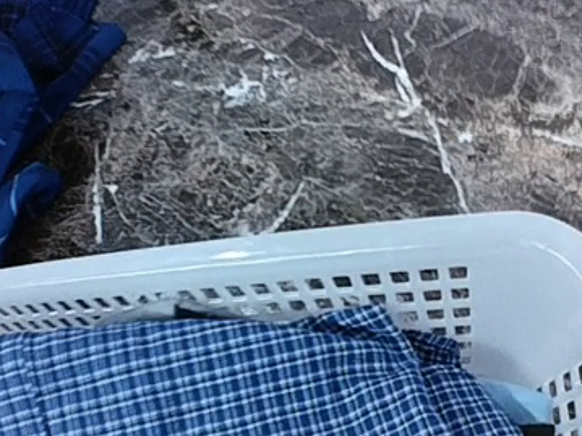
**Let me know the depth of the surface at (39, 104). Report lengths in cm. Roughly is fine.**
42 cm

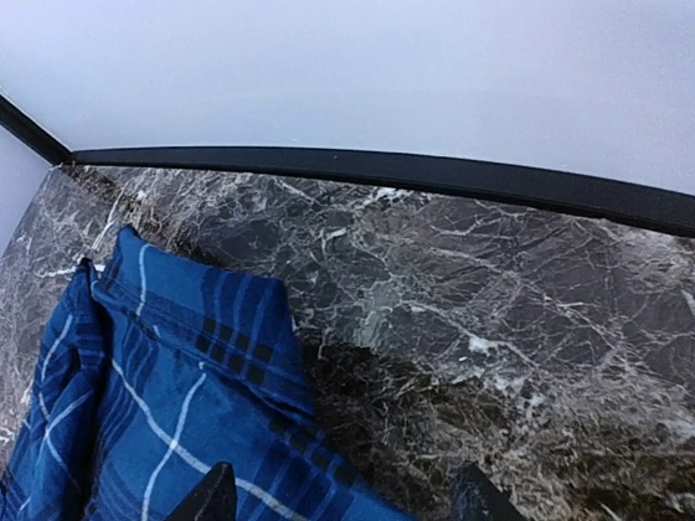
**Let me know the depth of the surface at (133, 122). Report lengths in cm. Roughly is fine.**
36 cm

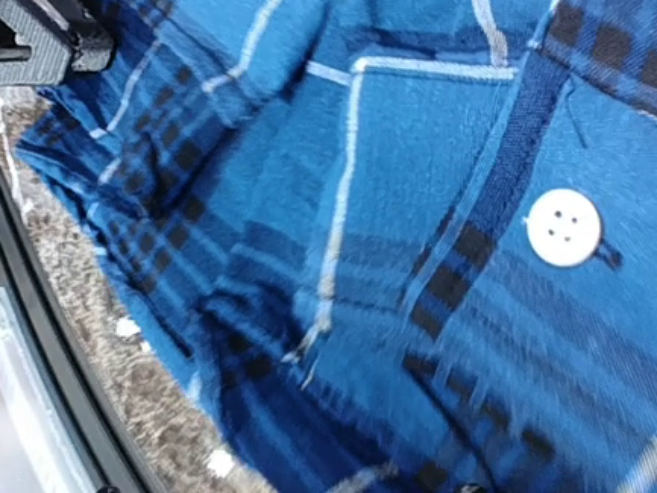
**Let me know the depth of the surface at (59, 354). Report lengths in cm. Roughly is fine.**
24 cm

